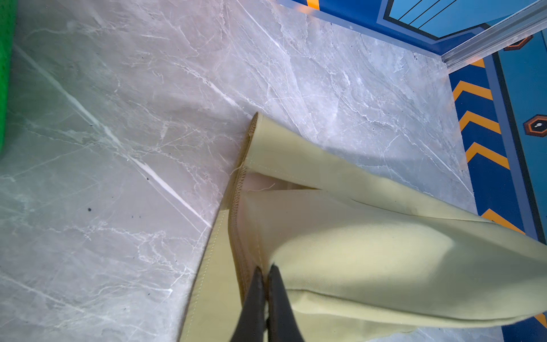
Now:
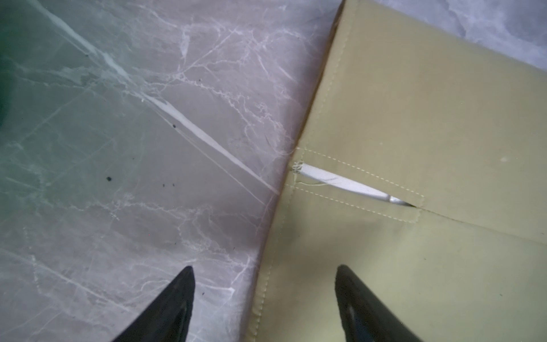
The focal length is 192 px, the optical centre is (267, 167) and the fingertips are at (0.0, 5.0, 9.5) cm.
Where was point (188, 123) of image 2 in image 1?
[158, 178]
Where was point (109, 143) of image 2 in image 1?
[95, 185]
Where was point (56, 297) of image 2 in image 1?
[13, 305]
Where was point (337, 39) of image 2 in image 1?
[252, 144]
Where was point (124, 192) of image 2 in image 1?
[100, 219]
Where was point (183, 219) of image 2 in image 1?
[143, 240]
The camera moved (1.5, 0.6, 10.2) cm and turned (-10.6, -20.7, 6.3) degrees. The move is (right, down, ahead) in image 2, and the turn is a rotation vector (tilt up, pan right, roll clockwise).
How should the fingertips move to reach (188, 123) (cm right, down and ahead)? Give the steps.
Match in image 1: (158, 178)
Lens distortion: small
Without the rotation = (158, 178) rotated by (10.6, 20.7, -6.3) degrees = (237, 150)
Disparity in x = 237 − 188 = 49 px
Pixels from centre = 237 − 267 = -30 px
Depth = (focal length × move right − pixels from centre × move ahead) ÷ disparity = (192 × 1.5 − (-30) × 10.2) ÷ 49 = (288 − (-306)) ÷ 49 = 594 ÷ 49 = 12.1 cm
Right of the camera ≈ -5.0 cm
Down from the camera ≈ -2.6 cm
From the fingertips = (right, down, depth) − fingertips = (-5.0, -2.6, 12.1) − (0.0, 5.0, 9.5) = (-5.0, -7.6, 2.6) cm
Between the fingers? no
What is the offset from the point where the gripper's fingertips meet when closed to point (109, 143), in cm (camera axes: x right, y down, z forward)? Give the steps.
Match in image 1: (95, 185)
Lens distortion: small
Without the rotation = (95, 185) rotated by (10.6, 20.7, -6.3) degrees = (194, 161)
Disparity in x = 194 − 109 = 85 px
Pixels from centre = 194 − 267 = -73 px
Depth = (focal length × move right − pixels from centre × move ahead) ÷ disparity = (192 × 1.5 − (-73) × 10.2) ÷ 85 = (288 − (-744.6)) ÷ 85 = 1032.6 ÷ 85 = 12.1 cm
Right of the camera = (x − centre x) × depth ÷ focal length = (109 − 267) × 12.1 ÷ 192 = -10.0 cm
Down from the camera = (y − centre y) × depth ÷ focal length = (143 − 167) × 12.1 ÷ 192 = -1.5 cm
From the fingertips = (right, down, depth) − fingertips = (-10.0, -1.5, 12.1) − (0.0, 5.0, 9.5) = (-10.0, -6.5, 2.6) cm
Between the fingers? no
